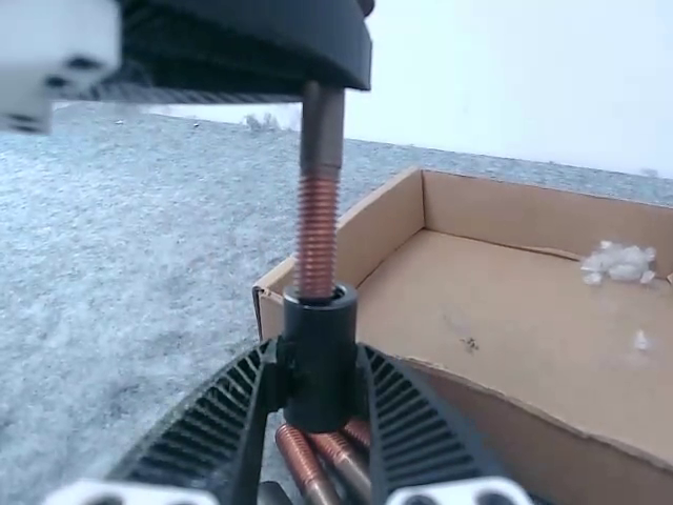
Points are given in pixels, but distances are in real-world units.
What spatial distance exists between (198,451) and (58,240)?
29.1 cm

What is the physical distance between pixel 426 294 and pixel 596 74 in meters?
0.25

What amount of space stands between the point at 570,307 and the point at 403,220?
0.327ft

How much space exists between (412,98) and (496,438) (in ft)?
1.17

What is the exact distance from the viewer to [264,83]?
0.10 m

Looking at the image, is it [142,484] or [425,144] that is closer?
[142,484]

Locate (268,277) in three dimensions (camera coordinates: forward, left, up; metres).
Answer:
(0.180, 0.030, -0.009)

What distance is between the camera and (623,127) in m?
0.37

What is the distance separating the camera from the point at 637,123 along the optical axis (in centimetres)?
36.1

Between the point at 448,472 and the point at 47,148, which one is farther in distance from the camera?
the point at 47,148

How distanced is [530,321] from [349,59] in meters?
0.17

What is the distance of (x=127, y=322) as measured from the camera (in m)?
0.23

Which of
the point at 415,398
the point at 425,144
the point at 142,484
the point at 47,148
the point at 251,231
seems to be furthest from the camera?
the point at 47,148

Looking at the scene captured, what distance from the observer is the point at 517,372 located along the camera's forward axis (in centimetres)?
19.2

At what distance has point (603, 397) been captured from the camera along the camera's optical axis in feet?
0.59

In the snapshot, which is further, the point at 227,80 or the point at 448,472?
the point at 227,80

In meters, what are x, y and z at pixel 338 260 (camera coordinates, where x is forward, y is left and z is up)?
(0.224, 0.004, -0.003)

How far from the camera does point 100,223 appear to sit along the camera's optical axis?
33.6 centimetres

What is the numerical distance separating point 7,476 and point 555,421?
0.588 feet

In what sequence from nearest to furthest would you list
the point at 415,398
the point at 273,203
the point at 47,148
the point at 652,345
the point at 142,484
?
the point at 142,484 → the point at 415,398 → the point at 652,345 → the point at 273,203 → the point at 47,148

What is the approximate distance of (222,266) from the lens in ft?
0.92

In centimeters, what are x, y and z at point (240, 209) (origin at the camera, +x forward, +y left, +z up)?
(34.6, 7.8, 3.2)

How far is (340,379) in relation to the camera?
0.368ft
